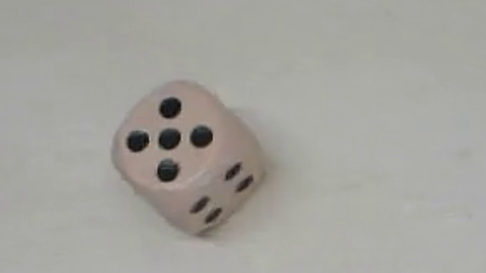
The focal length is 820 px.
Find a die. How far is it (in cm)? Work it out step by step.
Pixel: (185, 151)
Endpoints: (135, 105), (241, 205)
Apparent size = sqrt((241 - 135)^2 + (205 - 105)^2) = 146 px
Real size ≈ 3.7 cm
Distance from the camera = focal length * real size / apparent size = 820 * 3.7 / 146 = 20.8 cm
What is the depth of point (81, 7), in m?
0.247
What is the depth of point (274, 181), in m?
0.223
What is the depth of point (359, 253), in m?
0.214
